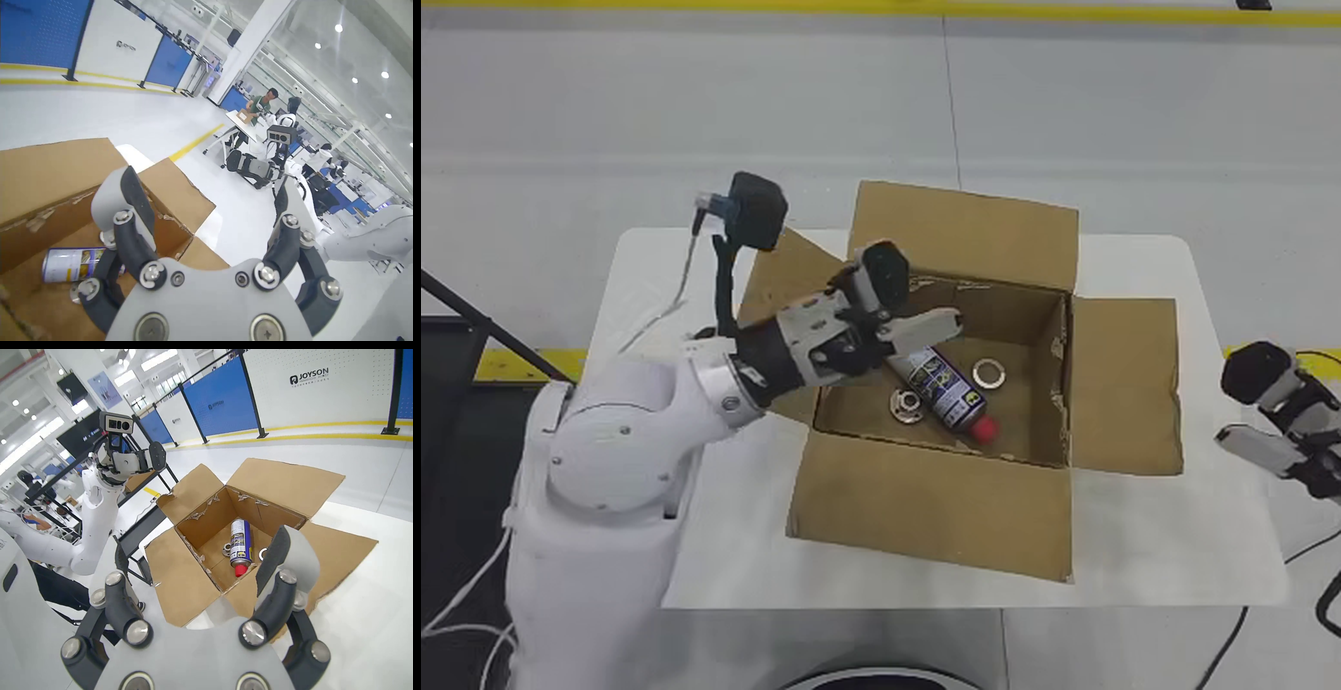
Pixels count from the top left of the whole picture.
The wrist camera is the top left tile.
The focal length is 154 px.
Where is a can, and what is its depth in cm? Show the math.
Location: (71, 265)
Endpoints: (73, 247), (74, 282)
Apparent span = sqrt((74 - 73)^2 + (282 - 247)^2) = 35 px
Real span: about 6.4 cm
Distance from the camera = focal length * real span / apparent span = 154 * 6.4 / 35 = 28.2 cm
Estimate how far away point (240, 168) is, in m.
0.418
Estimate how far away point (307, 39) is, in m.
4.548
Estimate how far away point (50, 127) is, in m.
1.243
